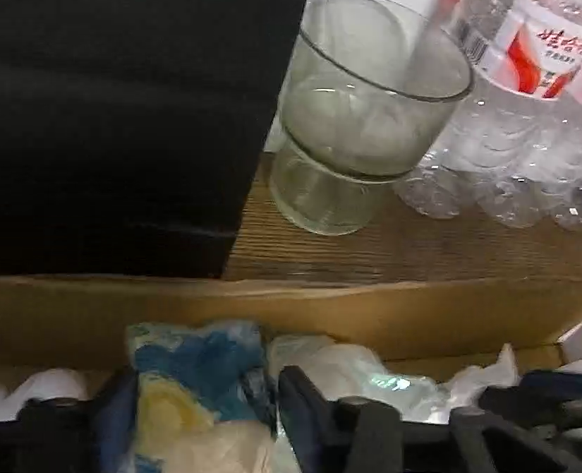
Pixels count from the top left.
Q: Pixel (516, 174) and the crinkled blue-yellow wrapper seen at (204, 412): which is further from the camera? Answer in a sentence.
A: Pixel (516, 174) sits farther back.
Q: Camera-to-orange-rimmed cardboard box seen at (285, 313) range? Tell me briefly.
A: Looks like 181 millimetres.
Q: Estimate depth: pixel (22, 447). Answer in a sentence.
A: Its depth is about 75 millimetres.
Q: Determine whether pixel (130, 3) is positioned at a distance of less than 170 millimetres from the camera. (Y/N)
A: Y.
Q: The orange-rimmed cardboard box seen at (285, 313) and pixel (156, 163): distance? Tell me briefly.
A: Straight line: 67 millimetres.
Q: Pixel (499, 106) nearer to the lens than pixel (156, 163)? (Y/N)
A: N.
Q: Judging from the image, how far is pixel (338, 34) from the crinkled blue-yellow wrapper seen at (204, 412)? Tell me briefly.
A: approx 185 millimetres
